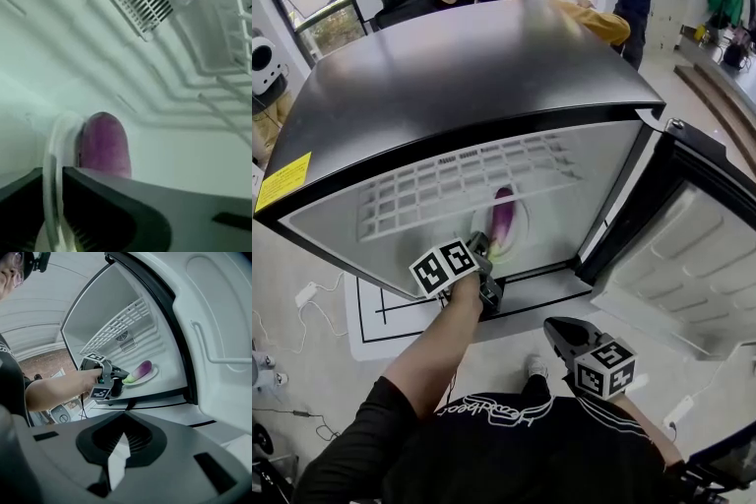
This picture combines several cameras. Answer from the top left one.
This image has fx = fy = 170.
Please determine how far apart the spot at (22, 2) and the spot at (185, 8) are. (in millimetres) About 185 millimetres.
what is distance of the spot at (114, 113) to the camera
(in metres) About 0.254 metres.
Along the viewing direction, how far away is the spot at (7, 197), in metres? About 0.064 metres.
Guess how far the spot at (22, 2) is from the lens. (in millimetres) About 104 millimetres.
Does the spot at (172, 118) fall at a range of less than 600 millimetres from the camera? Yes.
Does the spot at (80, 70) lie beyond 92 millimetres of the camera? Yes.
